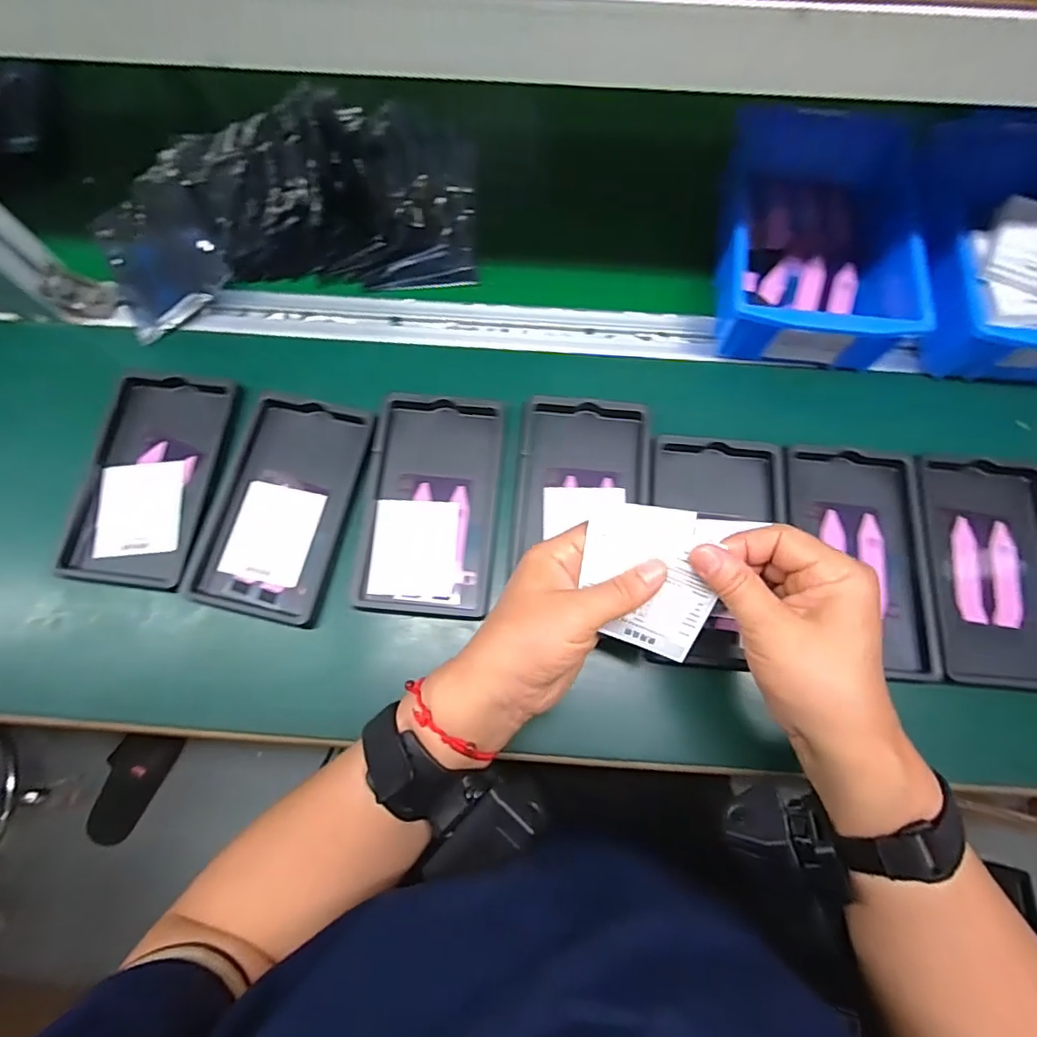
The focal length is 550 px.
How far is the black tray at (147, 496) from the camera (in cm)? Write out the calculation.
Edges: (184, 377), (114, 583)
True size ≈ 15.7 cm
Apparent size = √((184 - 114)² + (583 - 377)²) = 218 px
Depth = focal length · true size / apparent size = 550 · 15.7 / 218 = 39.6 cm
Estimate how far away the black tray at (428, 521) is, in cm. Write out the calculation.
Edges: (439, 398), (419, 614)
True size ≈ 15.5 cm
Apparent size = √((439 - 419)² + (614 - 398)²) = 217 px
Depth = focal length · true size / apparent size = 550 · 15.5 / 217 = 39.3 cm
